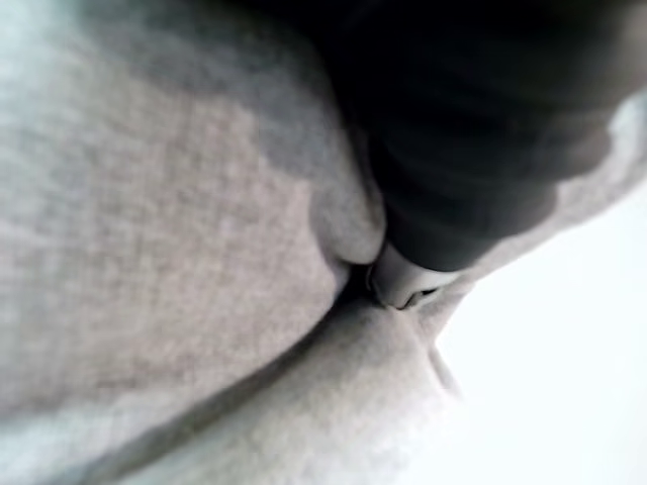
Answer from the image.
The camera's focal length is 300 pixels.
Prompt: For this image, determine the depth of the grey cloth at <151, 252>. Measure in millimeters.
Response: 54

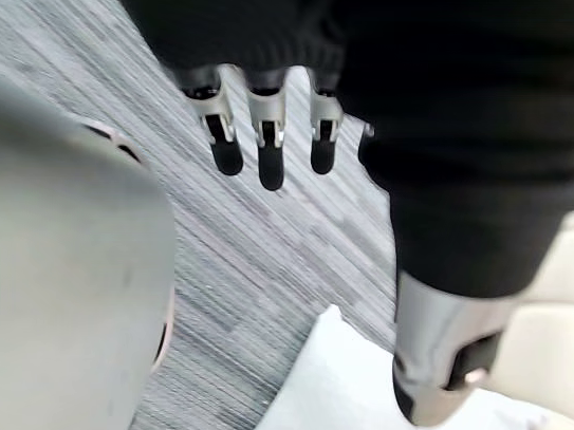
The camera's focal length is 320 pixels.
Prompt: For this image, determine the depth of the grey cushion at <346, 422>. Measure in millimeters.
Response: 501

